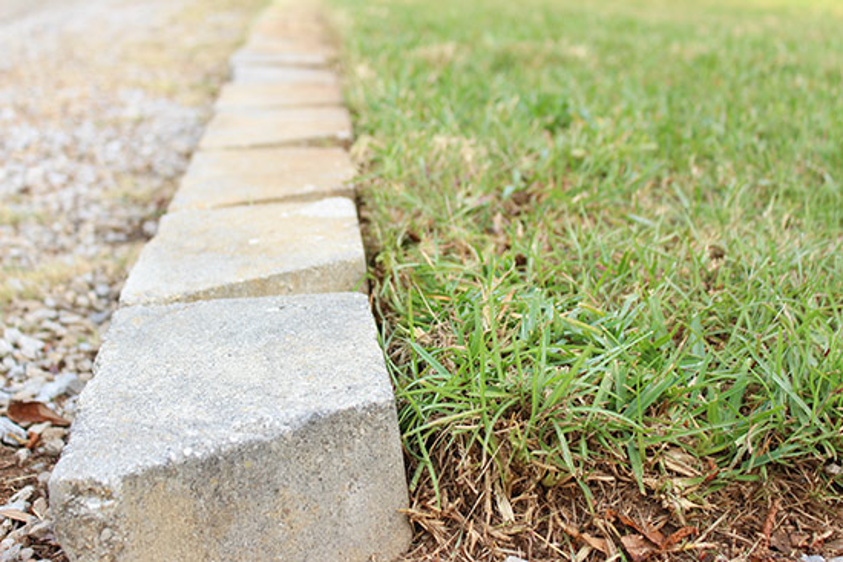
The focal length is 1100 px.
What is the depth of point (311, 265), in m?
0.838
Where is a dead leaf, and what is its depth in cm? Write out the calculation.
Position in the image: (34, 414)
Edges: (8, 409), (69, 423)
Span in pixels = sqrt((69 - 8)^2 + (423 - 409)^2) = 63 px
Real span: about 4.6 cm
Depth = focal length * real span / span in pixels = 1100 * 4.6 / 63 = 80.3 cm
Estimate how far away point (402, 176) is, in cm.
99.7
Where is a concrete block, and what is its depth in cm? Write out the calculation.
Position in the image: (252, 253)
Edges: (132, 268), (359, 241)
Span in pixels = sqrt((359 - 132)^2 + (268 - 241)^2) = 229 px
Real span: about 17.9 cm
Depth = focal length * real span / span in pixels = 1100 * 17.9 / 229 = 86.0 cm
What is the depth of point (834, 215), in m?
0.945
